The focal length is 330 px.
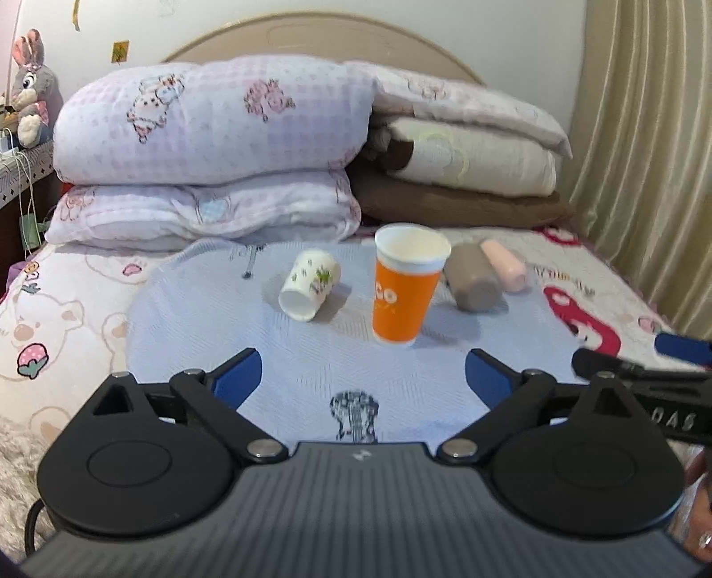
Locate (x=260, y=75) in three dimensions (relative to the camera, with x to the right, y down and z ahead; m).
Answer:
(-0.166, -0.336, 0.471)

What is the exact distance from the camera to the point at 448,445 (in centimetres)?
6.1

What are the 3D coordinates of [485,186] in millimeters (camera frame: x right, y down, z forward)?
(308, -215, 754)

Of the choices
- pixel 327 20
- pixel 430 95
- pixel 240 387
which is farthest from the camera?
pixel 327 20

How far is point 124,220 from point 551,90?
153.9 centimetres

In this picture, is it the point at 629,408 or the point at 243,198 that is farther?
the point at 243,198

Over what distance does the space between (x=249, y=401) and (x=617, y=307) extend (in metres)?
0.752

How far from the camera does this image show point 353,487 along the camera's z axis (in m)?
0.050

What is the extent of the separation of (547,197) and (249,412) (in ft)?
2.919

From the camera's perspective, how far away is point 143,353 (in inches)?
12.84

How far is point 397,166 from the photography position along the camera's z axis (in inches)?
27.17

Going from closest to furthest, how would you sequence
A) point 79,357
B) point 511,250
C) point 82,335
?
1. point 79,357
2. point 82,335
3. point 511,250

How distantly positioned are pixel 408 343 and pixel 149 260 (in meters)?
0.476

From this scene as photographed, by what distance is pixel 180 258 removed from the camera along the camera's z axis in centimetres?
50.4

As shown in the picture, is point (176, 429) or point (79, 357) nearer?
point (176, 429)

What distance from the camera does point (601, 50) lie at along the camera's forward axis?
844 millimetres

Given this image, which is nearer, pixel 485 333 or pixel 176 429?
pixel 176 429

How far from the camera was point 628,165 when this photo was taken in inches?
34.42

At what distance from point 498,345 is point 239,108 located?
53.2 cm

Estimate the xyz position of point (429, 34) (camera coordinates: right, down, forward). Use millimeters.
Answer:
(245, -843, 923)

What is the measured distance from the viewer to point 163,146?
0.451m

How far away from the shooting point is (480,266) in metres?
0.462

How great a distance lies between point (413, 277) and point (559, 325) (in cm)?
31.4
